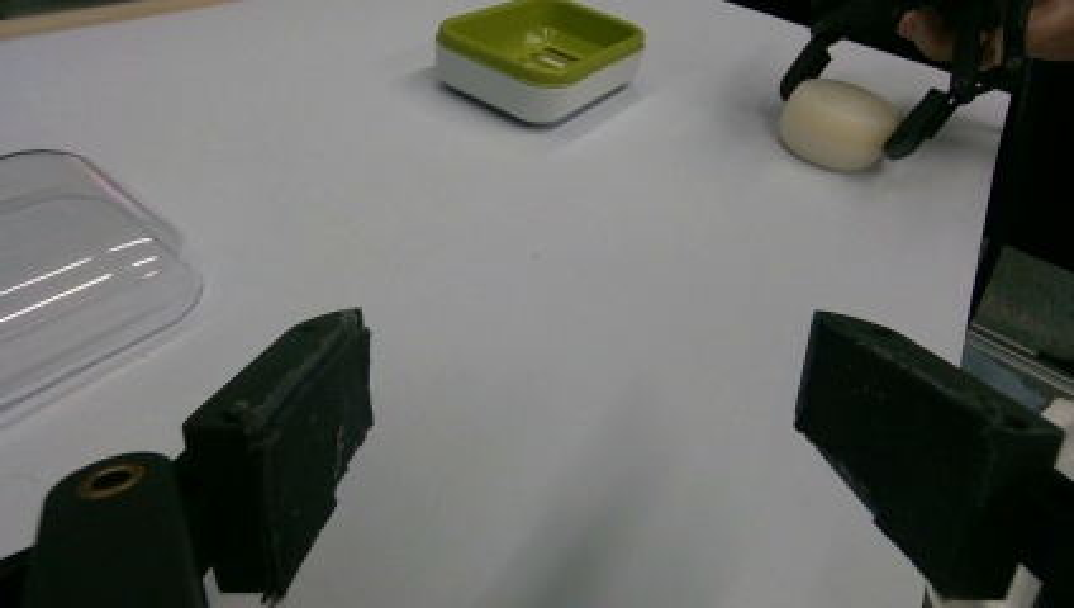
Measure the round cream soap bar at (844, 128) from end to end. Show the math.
True size ≈ 6.2 cm
Opposite edges: (788, 101), (881, 147)
Size in the image = √((881 − 788)² + (147 − 101)²) = 104 px
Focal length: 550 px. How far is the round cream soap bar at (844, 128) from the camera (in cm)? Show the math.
Distance = focal length × true size ÷ size in the image = 550 × 6.2 ÷ 104 = 32.8 cm
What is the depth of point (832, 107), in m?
0.332
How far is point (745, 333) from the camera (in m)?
0.234
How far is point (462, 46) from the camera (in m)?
0.318
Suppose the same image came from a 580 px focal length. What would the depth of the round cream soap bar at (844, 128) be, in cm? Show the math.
Distance = focal length × true size ÷ size in the image = 580 × 6.2 ÷ 104 = 34.6 cm
